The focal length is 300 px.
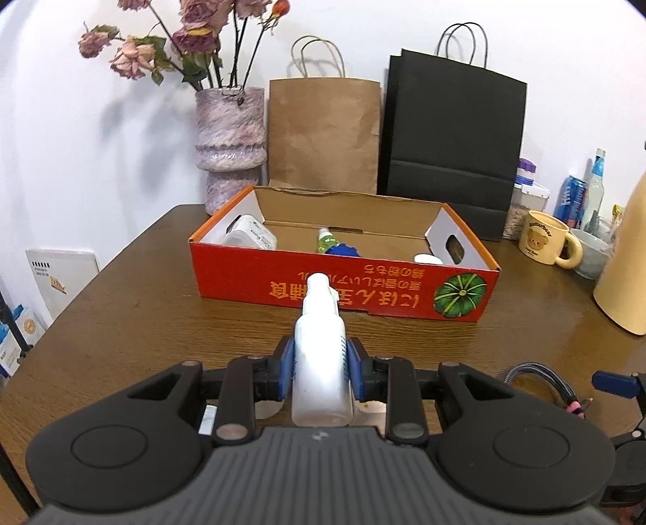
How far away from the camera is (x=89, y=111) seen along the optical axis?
51.6cm

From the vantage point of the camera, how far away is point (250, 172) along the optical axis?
52.6 centimetres

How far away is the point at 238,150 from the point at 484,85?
1.488ft

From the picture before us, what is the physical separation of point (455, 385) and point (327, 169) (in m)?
0.505

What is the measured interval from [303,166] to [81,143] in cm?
61.9

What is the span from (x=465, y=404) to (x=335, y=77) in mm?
552

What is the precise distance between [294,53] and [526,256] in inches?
23.80

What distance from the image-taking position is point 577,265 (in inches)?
16.67

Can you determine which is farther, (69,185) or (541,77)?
(69,185)

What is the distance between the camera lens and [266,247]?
360mm

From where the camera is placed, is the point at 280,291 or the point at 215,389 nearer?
the point at 215,389

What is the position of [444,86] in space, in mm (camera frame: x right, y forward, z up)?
(210, 415, 313)

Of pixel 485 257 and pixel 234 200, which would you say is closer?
pixel 485 257

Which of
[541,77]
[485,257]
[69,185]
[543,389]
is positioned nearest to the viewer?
[543,389]

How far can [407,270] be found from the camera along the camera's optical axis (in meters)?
0.288

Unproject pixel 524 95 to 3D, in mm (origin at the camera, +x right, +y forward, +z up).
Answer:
(377, 394, 322)

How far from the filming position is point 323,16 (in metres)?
0.439

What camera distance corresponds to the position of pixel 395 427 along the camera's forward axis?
61 mm

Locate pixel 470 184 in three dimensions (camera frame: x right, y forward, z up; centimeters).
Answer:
(27.6, 49.3, 15.7)

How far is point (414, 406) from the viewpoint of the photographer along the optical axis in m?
0.069

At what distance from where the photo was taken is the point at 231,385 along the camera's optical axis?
8.1 cm

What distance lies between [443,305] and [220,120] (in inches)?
17.15

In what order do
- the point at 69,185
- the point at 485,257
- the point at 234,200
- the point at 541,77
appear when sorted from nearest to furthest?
the point at 485,257 → the point at 234,200 → the point at 541,77 → the point at 69,185
